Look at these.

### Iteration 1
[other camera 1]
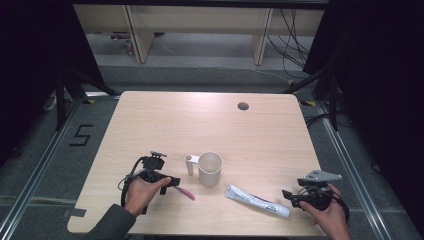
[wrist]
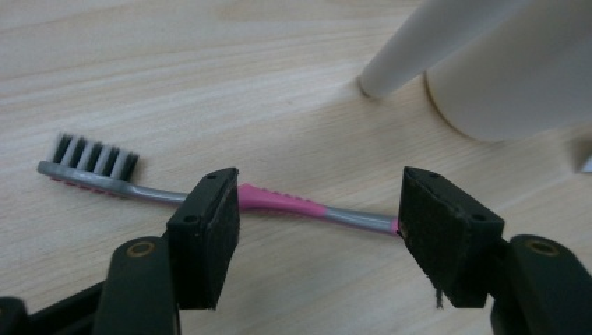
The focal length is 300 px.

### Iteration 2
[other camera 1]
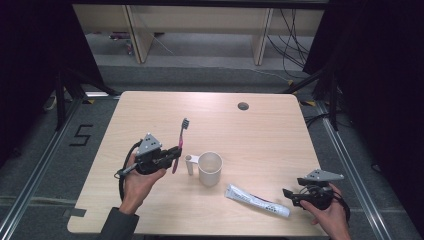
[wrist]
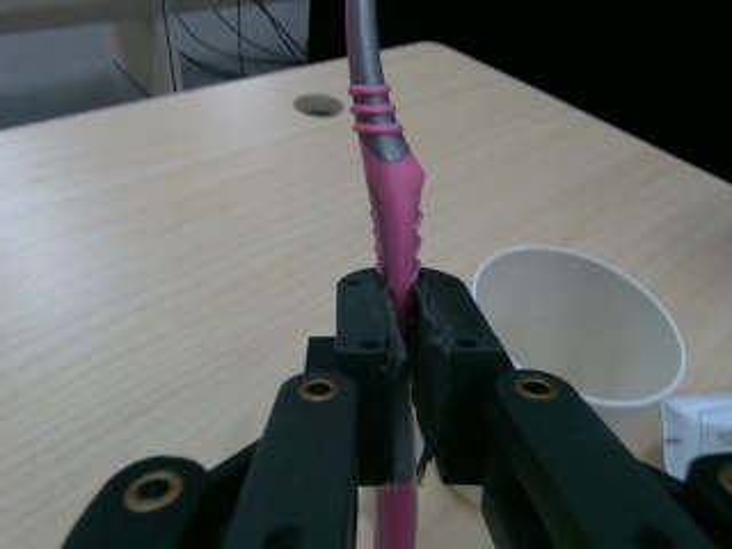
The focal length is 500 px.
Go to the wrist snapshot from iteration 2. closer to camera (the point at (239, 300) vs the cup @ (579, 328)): The cup @ (579, 328).
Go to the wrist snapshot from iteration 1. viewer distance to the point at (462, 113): 0.151 m.
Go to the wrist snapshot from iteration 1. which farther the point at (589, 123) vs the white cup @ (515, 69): The point at (589, 123).
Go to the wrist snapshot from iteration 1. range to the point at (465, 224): 0.067 m.
